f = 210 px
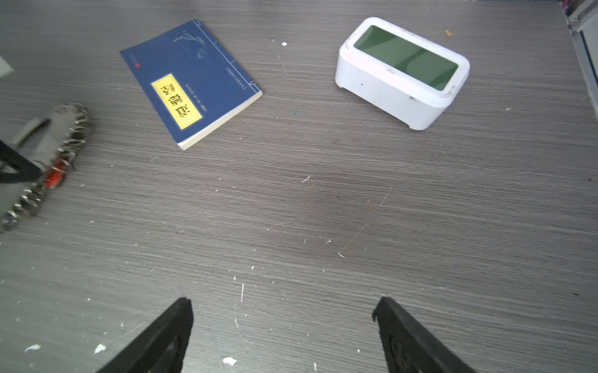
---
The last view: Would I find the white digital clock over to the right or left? Right.
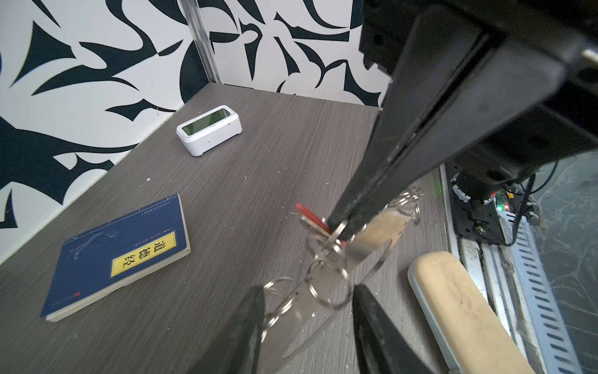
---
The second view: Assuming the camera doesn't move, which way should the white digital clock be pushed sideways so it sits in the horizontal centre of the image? Right.
